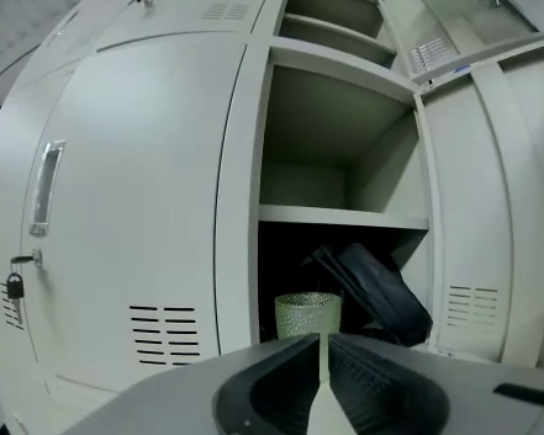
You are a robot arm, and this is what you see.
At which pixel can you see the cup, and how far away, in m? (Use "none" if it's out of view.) (x=307, y=313), 0.16 m
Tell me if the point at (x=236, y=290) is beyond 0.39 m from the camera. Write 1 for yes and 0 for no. 0
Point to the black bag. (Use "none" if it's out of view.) (x=371, y=287)
